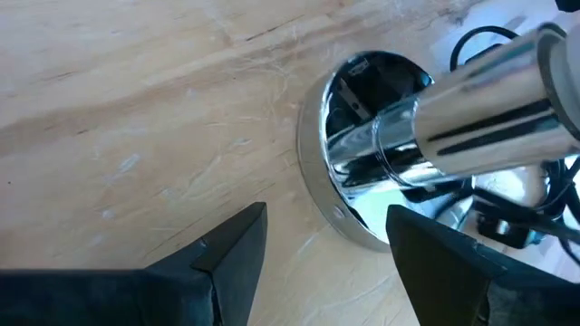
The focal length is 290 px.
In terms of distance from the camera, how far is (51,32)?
0.10m

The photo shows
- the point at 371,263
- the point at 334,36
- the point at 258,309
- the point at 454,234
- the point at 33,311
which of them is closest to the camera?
the point at 33,311

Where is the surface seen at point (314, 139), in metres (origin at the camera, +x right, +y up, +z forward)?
(0.010, 0.012, 0.127)

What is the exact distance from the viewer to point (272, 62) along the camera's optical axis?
0.14m

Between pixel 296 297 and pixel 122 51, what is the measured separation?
0.11 m

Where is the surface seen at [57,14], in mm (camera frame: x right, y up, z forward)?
(-80, 52, 99)

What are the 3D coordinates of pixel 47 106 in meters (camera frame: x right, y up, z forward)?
(-0.078, 0.019, 0.092)

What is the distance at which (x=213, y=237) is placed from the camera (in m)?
0.07

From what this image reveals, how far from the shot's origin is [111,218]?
0.09 m

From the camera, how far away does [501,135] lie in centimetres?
9.2

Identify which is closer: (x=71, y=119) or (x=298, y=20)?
(x=71, y=119)

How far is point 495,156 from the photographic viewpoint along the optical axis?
0.318ft

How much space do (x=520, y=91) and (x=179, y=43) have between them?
120 mm

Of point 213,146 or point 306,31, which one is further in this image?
point 306,31

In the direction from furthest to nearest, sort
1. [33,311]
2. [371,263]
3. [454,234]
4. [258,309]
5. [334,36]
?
1. [334,36]
2. [371,263]
3. [258,309]
4. [454,234]
5. [33,311]

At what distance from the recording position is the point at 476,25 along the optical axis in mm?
229

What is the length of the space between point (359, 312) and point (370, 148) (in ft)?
0.23

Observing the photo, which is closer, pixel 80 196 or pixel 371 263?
pixel 80 196

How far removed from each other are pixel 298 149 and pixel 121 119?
0.07 m

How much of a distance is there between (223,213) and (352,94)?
0.08 meters

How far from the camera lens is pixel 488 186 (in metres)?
0.16

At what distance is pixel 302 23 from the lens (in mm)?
148

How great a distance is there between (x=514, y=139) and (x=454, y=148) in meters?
0.02
